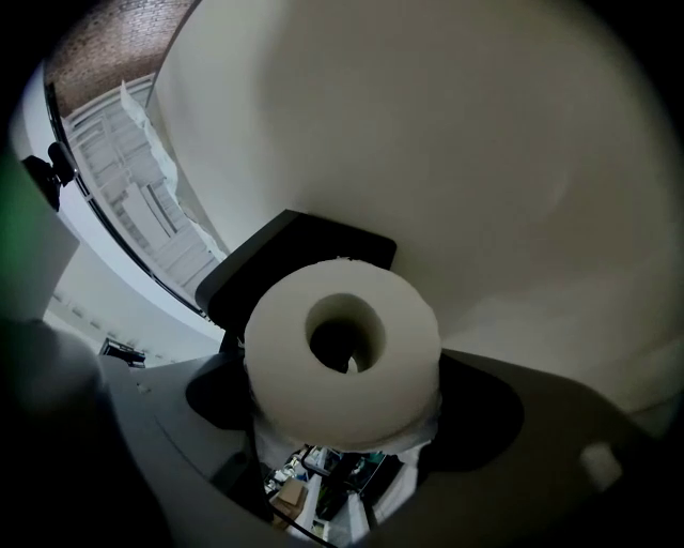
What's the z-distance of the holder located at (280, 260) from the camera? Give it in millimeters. The holder located at (280, 260) sits about 113 millimeters away.
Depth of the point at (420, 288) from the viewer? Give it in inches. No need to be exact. It's roughly 5 inches from the lens.
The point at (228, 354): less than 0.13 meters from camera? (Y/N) Y
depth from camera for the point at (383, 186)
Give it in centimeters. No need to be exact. It's roughly 9 centimeters from the lens.
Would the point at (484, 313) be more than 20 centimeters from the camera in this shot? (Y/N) N
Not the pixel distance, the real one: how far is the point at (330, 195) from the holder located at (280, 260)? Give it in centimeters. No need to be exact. That's roughly 6 centimeters.
